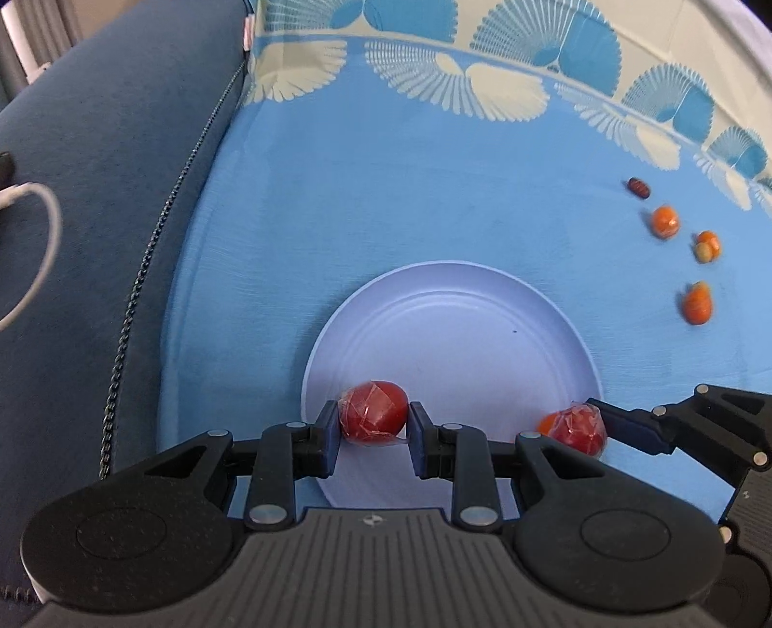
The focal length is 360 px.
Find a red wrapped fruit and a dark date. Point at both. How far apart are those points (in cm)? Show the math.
Red wrapped fruit: at (373, 412), depth ≈ 13.8 cm
Dark date: at (638, 188), depth ≈ 33.9 cm
Difference across the image ≈ 39.0 cm
Depth difference = 33.9 - 13.8 = 20.1 cm
Straight-line distance = √(difference across the image² + depth difference²) = √(39.0² + 20.1²) = 43.9 cm
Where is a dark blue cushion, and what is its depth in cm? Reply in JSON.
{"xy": [121, 193], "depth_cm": 17.6}
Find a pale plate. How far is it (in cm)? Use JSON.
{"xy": [458, 313], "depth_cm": 24.8}
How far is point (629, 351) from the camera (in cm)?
25.4
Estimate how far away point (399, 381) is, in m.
0.23
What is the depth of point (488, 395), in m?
0.23
